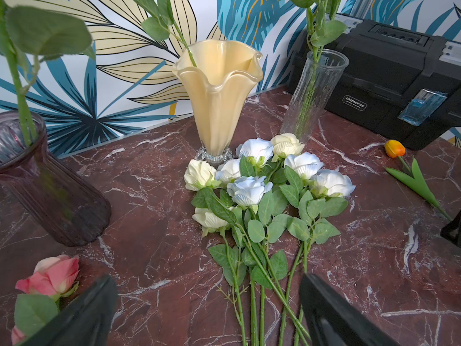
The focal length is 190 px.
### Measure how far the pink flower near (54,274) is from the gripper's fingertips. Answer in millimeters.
316 millimeters

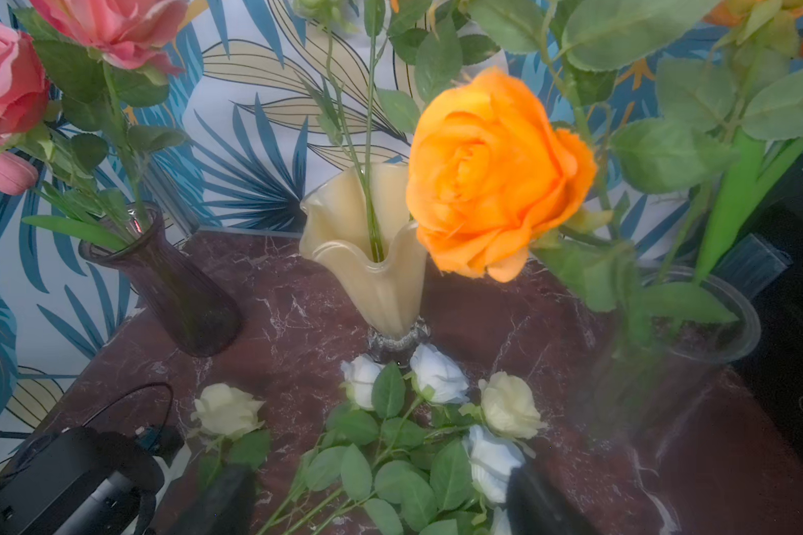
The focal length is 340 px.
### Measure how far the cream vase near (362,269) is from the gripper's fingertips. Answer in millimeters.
226 millimeters

